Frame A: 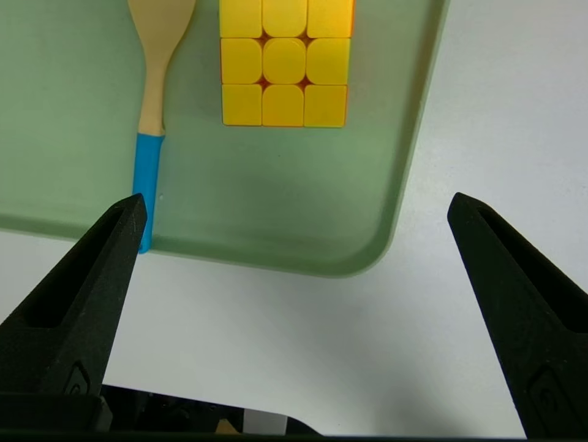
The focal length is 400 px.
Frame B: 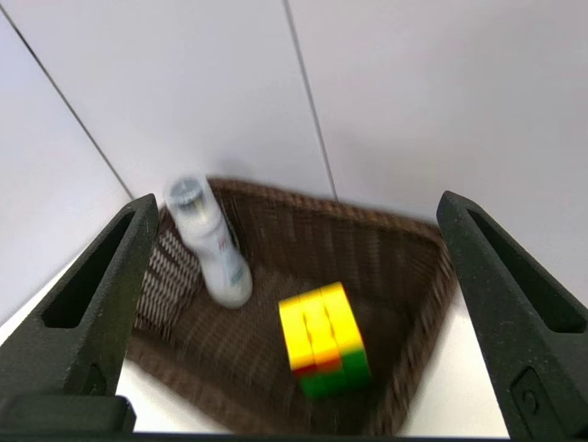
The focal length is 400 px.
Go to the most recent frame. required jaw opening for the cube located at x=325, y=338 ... 0.055 metres
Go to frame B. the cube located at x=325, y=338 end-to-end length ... 0.086 metres
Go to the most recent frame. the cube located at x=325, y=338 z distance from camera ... 0.295 metres
